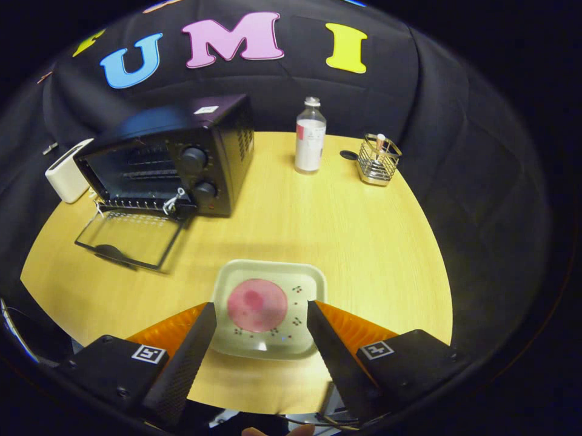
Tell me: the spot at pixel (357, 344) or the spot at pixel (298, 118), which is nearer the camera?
The spot at pixel (357, 344), by the look of it.
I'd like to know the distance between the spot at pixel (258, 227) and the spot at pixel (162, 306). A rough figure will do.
Around 9 inches.
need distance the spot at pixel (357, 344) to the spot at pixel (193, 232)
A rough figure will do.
Best guess: 13 inches.
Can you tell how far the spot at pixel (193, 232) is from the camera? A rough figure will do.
Depth: 13 inches.
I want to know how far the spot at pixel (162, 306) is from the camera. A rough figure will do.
The depth is 9 inches.
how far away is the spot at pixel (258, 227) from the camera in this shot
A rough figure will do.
Somewhere near 13 inches.
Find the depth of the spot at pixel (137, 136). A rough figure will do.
8 inches.
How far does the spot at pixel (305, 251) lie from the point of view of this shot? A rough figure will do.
I'd say 12 inches.
